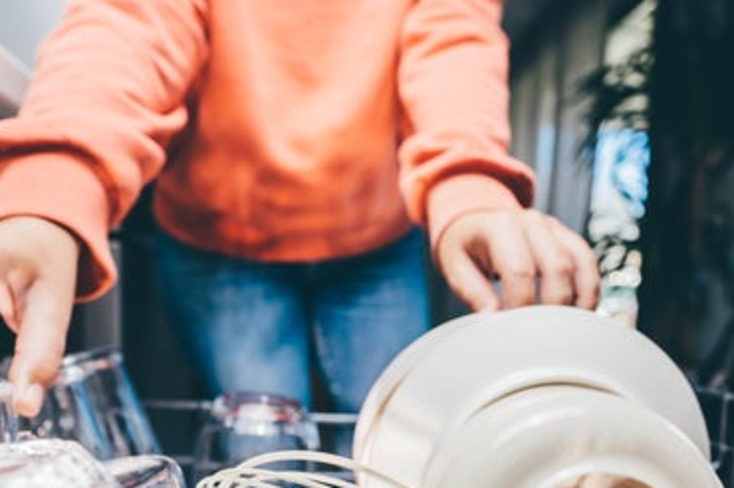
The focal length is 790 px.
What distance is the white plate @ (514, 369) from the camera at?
The camera is 40.7 centimetres from the white plate @ (514, 369).

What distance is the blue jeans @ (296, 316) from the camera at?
The camera is 87.2 centimetres from the blue jeans @ (296, 316).

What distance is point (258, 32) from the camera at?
The camera is 75.4 centimetres from point (258, 32).

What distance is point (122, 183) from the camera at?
The camera is 53.7 centimetres from point (122, 183).

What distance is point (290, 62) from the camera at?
The camera is 77.3 centimetres from point (290, 62).

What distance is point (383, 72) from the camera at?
The camera is 78.4 centimetres from point (383, 72).

